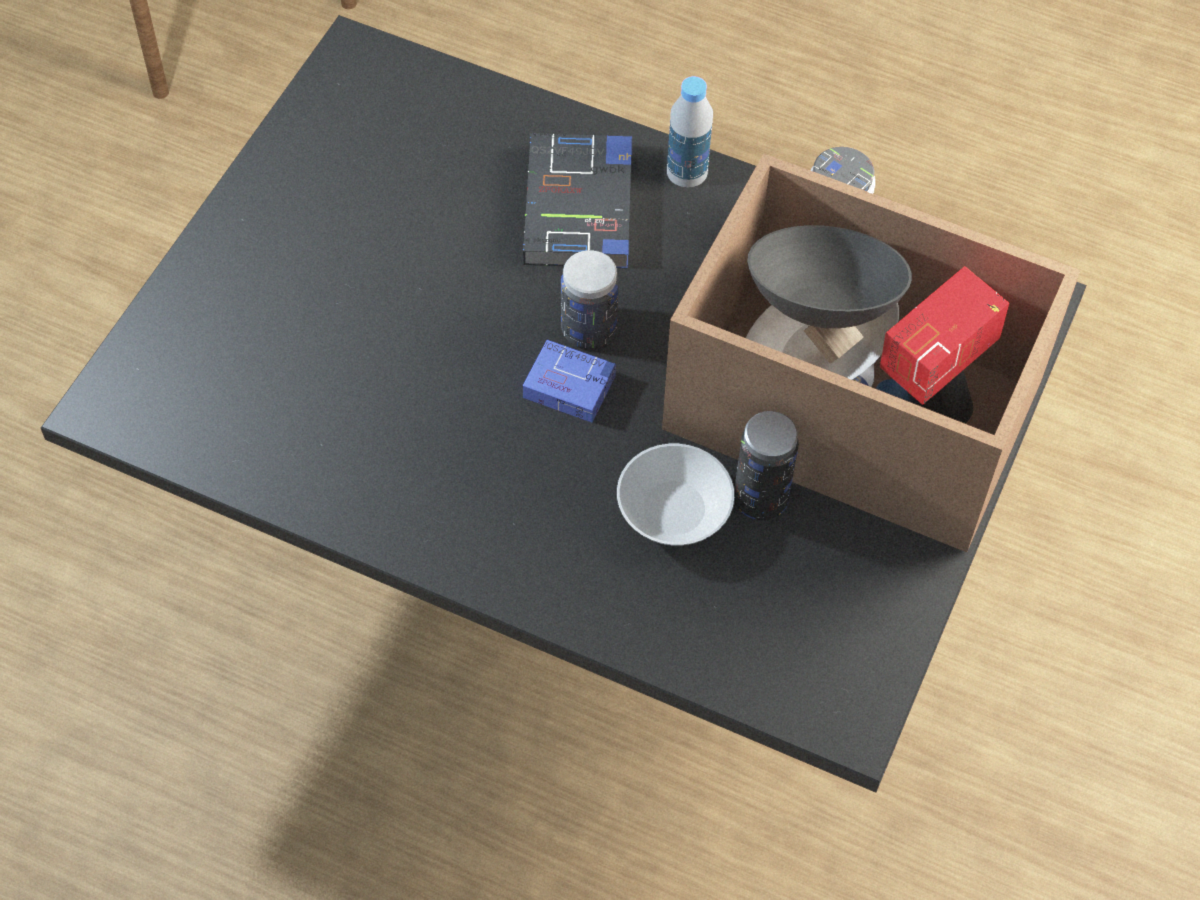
> Which would the camera see as farther away: the bowl near (675, 494) or the spot at (573, 846)? Answer in a sentence.
Between the bowl near (675, 494) and the spot at (573, 846), the one lying at greater depth is the spot at (573, 846).
> Distance of the box near (943, 335) from the lens? (Unit: feet) Roughly is fine. Answer in a sentence.
The box near (943, 335) is at a depth of 7 feet.
> Work out how far the block near (833, 340) is from the camera's viewpoint. (Unit: feet) Roughly is fine. Answer in a sentence.
Looking through the camera, the block near (833, 340) is about 8 feet away.
> Estimate the camera's range to the book near (577, 198). (Unit: feet) Roughly is fine. Answer in a sentence.
The camera is separated from the book near (577, 198) by 8 feet.
> Let me check the distance from the book near (577, 198) to the box near (943, 335). (Unit: feet) Roughly is fine. Reply in plain English.
Straight-line distance, the book near (577, 198) to the box near (943, 335): 2 feet.
> What's the z-distance of the spot at (594, 267) from the camera? (Unit: feet) Roughly is fine. Answer in a sentence.
The range from the camera to the spot at (594, 267) is 8 feet.
